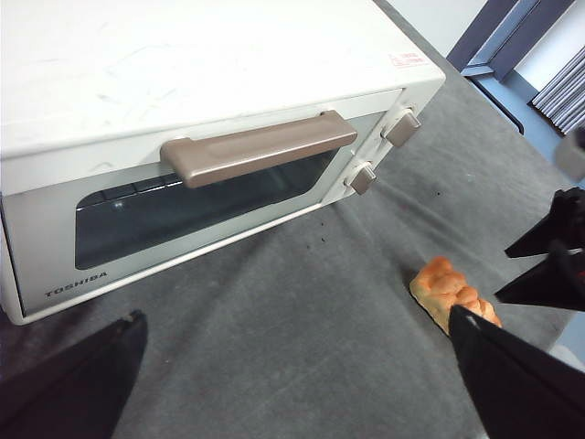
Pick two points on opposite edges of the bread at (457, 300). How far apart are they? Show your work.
Real span: about 5.6 cm
Endpoints: (435, 322), (471, 287)
Span in the image = sqrt((471 - 435)^2 + (322 - 287)^2) = 50 px
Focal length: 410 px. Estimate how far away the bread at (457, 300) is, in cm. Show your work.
Depth = focal length * real span / span in the image = 410 * 5.6 / 50 = 45.9 cm
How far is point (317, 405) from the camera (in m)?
0.365
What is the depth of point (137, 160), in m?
0.218
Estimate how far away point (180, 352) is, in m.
0.346
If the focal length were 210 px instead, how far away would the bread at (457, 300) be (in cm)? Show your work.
Depth = focal length * real span / span in the image = 210 * 5.6 / 50 = 23.5 cm
